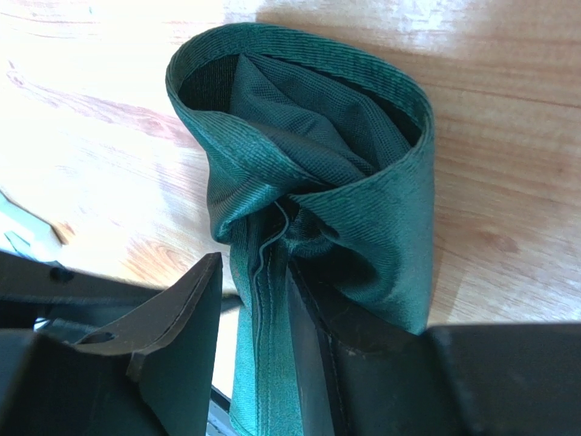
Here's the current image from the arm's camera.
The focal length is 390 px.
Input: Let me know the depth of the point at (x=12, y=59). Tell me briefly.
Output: That's 0.221 metres.
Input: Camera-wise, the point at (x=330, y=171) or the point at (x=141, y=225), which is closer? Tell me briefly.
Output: Should be the point at (x=330, y=171).
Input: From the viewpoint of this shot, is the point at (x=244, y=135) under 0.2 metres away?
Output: Yes
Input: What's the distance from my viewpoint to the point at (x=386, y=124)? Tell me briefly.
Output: Roughly 0.096 metres from the viewpoint.
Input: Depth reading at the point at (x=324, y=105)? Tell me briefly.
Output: Around 0.104 metres.
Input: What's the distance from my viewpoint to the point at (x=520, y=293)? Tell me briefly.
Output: Estimated at 0.106 metres.
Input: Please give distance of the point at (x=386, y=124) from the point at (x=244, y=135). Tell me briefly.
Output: About 0.035 metres.
